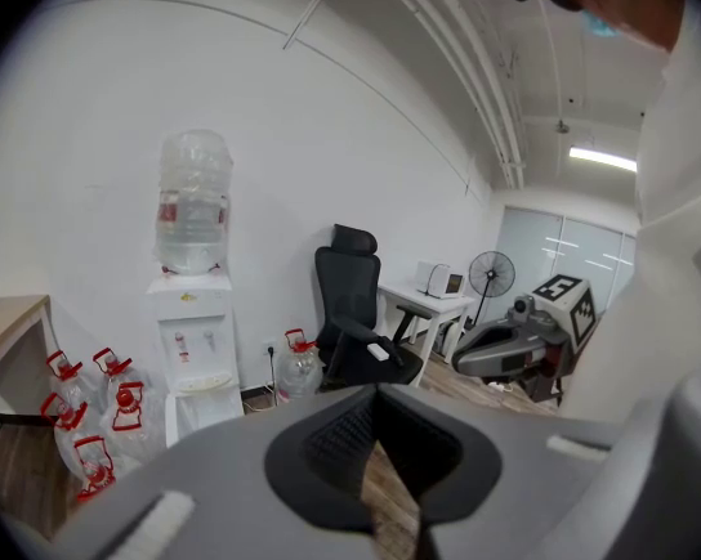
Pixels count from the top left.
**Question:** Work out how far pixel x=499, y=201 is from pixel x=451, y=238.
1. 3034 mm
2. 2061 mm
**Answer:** 2

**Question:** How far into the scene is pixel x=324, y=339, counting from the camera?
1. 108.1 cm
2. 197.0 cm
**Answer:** 1

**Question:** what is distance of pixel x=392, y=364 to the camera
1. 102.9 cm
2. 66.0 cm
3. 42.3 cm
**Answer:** 1

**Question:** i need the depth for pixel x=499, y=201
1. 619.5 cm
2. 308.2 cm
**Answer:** 2

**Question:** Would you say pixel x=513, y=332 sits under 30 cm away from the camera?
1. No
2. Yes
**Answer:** 2

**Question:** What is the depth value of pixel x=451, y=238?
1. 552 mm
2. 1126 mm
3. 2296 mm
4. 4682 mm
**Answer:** 3

